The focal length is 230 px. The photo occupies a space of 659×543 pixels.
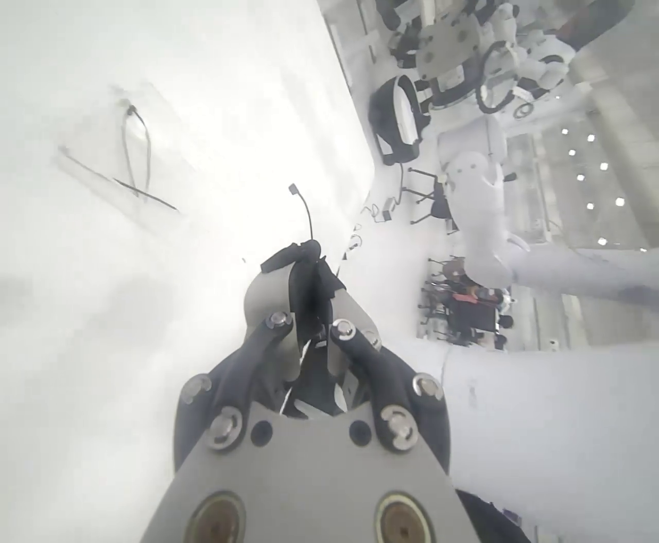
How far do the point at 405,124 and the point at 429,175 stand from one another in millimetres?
1599

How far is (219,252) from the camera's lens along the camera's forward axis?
29.6cm

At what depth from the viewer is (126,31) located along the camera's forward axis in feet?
0.73

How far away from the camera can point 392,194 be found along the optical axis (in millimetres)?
2748

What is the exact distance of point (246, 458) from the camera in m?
0.05

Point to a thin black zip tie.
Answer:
(308, 218)

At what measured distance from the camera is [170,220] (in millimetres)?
252

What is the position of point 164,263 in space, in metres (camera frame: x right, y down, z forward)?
(-0.163, -0.007, 0.246)

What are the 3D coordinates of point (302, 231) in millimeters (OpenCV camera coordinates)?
(-26, -71, 429)

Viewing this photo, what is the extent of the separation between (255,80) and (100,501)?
51.6cm

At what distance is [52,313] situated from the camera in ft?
0.60

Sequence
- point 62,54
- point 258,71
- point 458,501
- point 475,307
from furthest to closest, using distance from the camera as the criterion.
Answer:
1. point 475,307
2. point 258,71
3. point 62,54
4. point 458,501

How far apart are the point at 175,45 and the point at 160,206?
18.6 cm

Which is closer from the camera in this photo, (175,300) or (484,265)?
(175,300)

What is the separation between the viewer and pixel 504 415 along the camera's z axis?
301mm

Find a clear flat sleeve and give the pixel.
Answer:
[162,128]

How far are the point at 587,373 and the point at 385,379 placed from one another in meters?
0.41

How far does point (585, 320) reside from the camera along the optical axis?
298.6 cm

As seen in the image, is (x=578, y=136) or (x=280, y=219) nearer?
(x=280, y=219)
